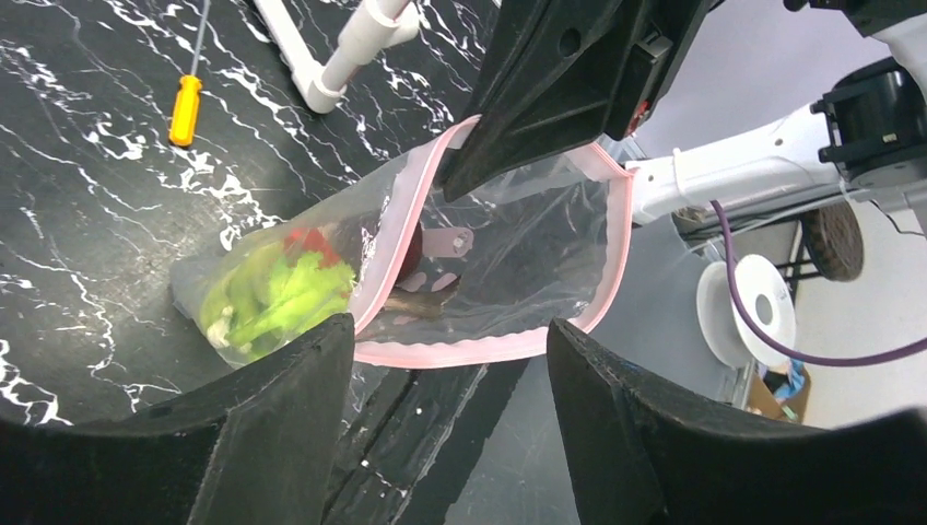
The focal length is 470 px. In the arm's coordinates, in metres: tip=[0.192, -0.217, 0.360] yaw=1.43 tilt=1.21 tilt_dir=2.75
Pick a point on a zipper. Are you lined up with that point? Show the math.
Zipper: pixel (481, 350)
Where the gripper would land if lowered vertically: (242, 366)
Offset right in the picture ≈ 0.045 m
Offset up in the picture ≈ -0.004 m
Picture right, in the arm's axes = (cos(yaw), sin(yaw)) = (cos(1.43), sin(1.43)) = (0.140, 0.990)
Picture up, in the arm's axes = (-sin(yaw), cos(yaw)) = (-0.990, 0.140)
Move = offset right × picture right + offset up × picture up = 0.045 × (0.140, 0.990) + (-0.004) × (-0.990, 0.140) = (0.010, 0.044) m
Goal = tip + move = (0.192, -0.217) + (0.010, 0.044) = (0.202, -0.173) m
Distance to move = √(0.010² + 0.044²) = 0.045 m
Lined up (within 0.02 m)? 0.045 ≥ 0.02, so no
